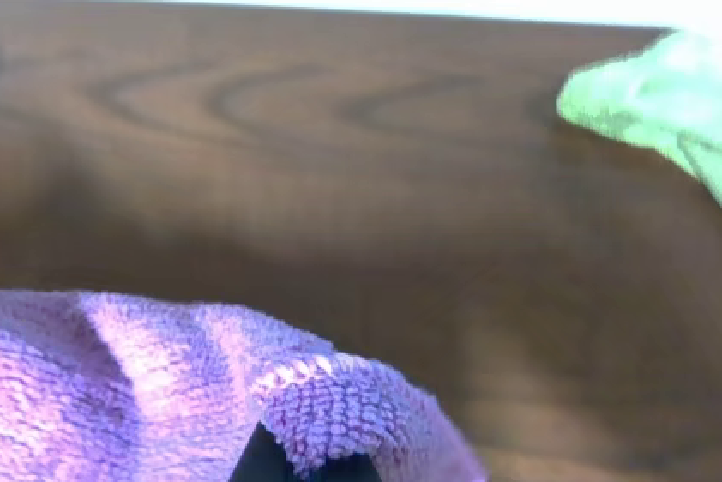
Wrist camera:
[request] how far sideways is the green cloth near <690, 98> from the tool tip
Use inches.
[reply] 10.2 in right
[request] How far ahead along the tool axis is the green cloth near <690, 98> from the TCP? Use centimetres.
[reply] 30.3 cm
